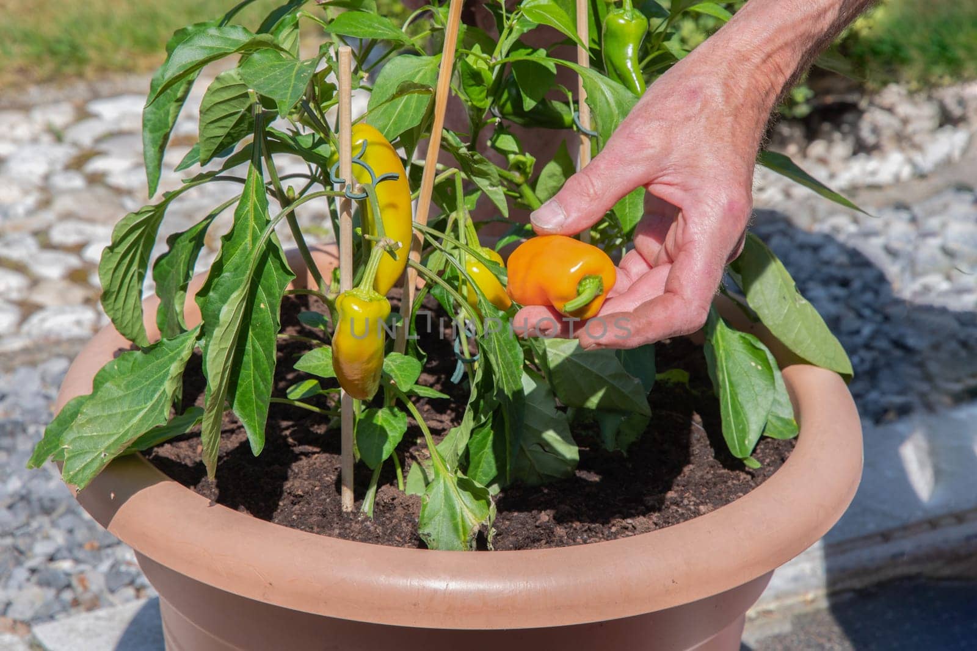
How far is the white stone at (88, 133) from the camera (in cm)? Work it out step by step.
Endpoints: (67, 142), (110, 121)
Physical size ≈ 16.3 cm
Size in pixels = √((110 - 67)² + (142 - 121)²) = 48 px
Focal length ≈ 930 px
Depth = focal length · physical size / size in pixels = 930 · 16.3 / 48 = 315.8 cm
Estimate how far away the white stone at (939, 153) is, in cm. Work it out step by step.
Endpoints: (911, 158), (974, 133)
Physical size ≈ 22.6 cm
Size in pixels = √((974 - 911)² + (158 - 133)²) = 68 px
Depth = focal length · physical size / size in pixels = 930 · 22.6 / 68 = 309.1 cm
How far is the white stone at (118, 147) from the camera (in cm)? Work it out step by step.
Endpoints: (94, 146), (142, 146)
Physical size ≈ 15.9 cm
Size in pixels = 142 - 94 = 48 px
Depth = focal length · physical size / size in pixels = 930 · 15.9 / 48 = 308.1 cm
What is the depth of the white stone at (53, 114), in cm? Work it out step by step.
Endpoints: (30, 119), (77, 113)
Physical size ≈ 16.7 cm
Size in pixels = √((77 - 30)² + (119 - 113)²) = 47 px
Depth = focal length · physical size / size in pixels = 930 · 16.7 / 47 = 330.4 cm
